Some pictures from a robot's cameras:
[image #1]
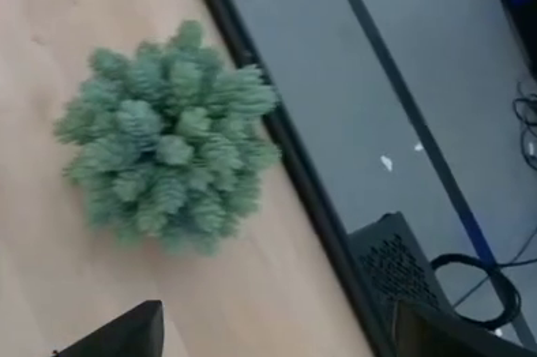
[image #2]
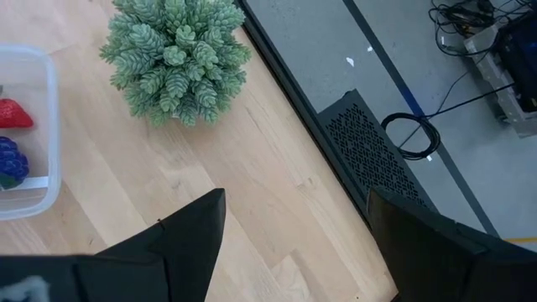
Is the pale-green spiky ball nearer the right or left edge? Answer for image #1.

left

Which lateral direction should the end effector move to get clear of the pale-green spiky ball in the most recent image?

right

